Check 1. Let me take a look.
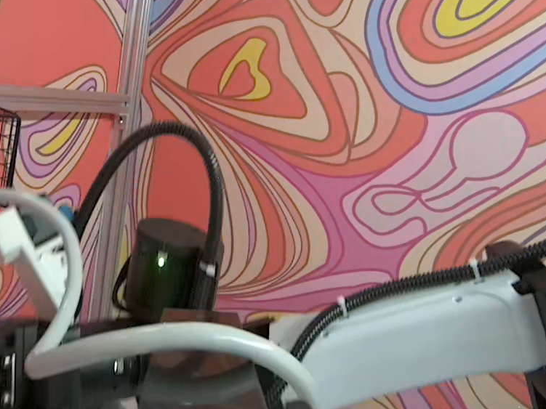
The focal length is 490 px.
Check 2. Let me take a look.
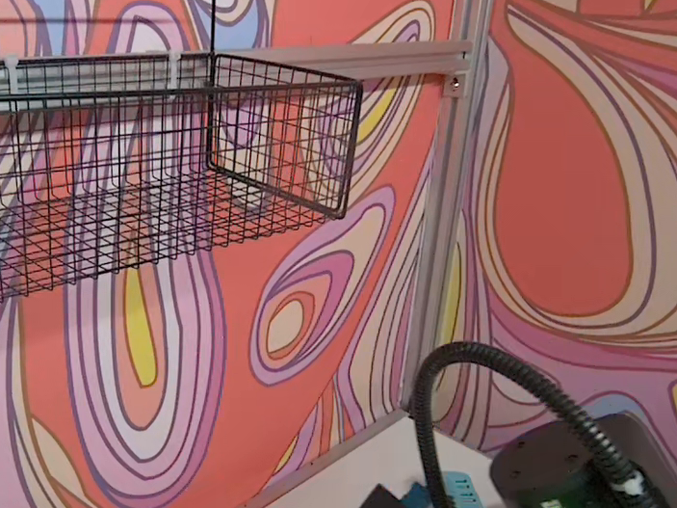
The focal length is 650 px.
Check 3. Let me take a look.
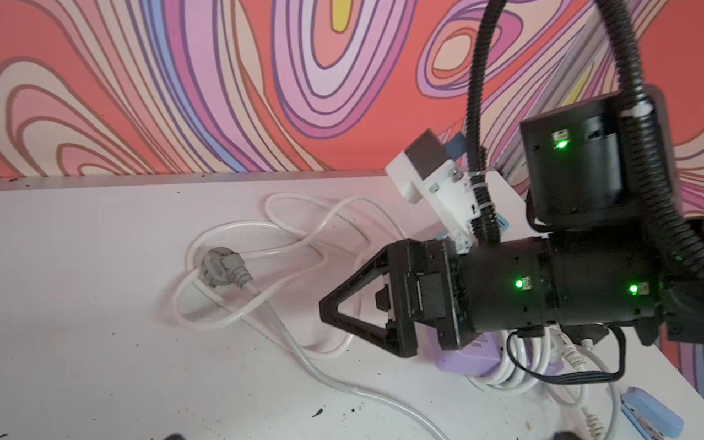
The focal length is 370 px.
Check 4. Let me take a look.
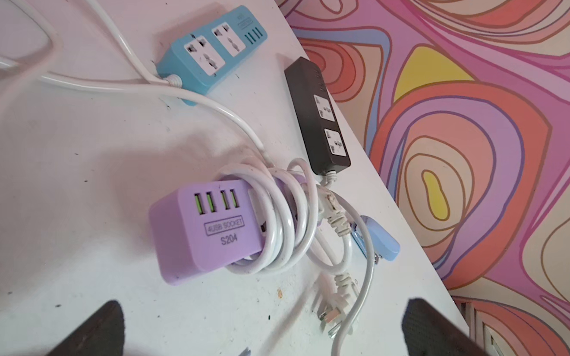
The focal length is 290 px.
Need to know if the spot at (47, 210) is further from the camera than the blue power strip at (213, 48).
No.

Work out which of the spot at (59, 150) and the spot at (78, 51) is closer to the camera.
The nearer one is the spot at (59, 150).

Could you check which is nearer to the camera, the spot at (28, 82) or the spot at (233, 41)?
The spot at (28, 82), it seems.

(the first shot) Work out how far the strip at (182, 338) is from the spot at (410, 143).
That's roughly 25.1 inches.

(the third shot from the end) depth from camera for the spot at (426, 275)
It's 36.8 inches away.

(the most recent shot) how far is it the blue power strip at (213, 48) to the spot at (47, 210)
Estimated: 7.7 inches.

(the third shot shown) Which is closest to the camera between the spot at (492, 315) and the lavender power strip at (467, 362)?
The spot at (492, 315) is in front.

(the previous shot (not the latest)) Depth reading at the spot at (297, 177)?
21.5 inches from the camera.

